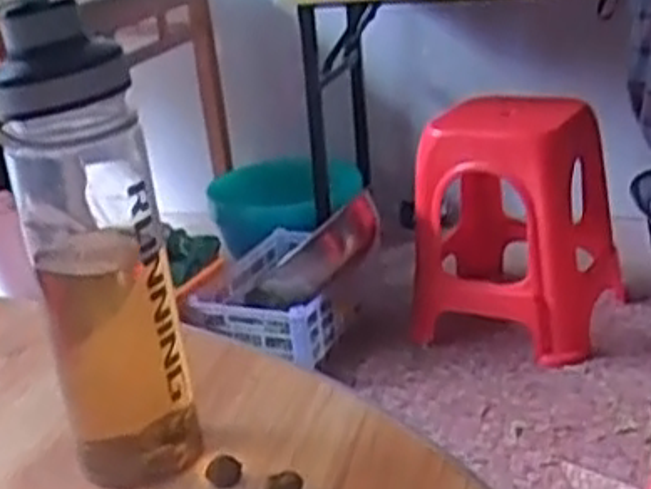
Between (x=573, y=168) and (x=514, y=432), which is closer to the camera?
(x=514, y=432)

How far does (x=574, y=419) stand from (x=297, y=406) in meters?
1.300

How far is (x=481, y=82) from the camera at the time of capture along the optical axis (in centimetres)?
237.3

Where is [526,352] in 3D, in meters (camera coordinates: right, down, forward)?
(0.395, 0.212, 2.037)

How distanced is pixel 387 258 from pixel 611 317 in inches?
20.86

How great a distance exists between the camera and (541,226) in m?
1.974

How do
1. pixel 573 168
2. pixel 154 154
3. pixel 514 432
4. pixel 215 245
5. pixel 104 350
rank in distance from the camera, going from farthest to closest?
1. pixel 154 154
2. pixel 215 245
3. pixel 573 168
4. pixel 514 432
5. pixel 104 350

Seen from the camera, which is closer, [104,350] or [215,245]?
[104,350]

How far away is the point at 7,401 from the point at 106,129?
22.6cm

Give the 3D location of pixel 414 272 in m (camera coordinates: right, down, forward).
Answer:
(0.203, 0.063, 2.372)

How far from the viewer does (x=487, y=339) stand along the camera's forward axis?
2.068 metres

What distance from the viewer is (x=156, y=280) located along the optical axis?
531 millimetres

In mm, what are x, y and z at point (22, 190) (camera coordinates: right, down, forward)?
(-151, -27, 520)

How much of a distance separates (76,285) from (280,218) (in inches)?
70.93

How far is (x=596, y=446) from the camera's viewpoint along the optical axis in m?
1.749

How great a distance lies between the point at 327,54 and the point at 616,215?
2.315ft

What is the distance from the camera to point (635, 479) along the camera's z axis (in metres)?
1.671

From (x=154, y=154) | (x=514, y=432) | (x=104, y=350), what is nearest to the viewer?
(x=104, y=350)

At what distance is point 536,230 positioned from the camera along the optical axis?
1.956 m

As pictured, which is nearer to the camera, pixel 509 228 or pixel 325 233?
pixel 325 233

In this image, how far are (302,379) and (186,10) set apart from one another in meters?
1.850

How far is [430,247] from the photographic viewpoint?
2250 mm

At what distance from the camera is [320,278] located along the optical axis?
2.029 m
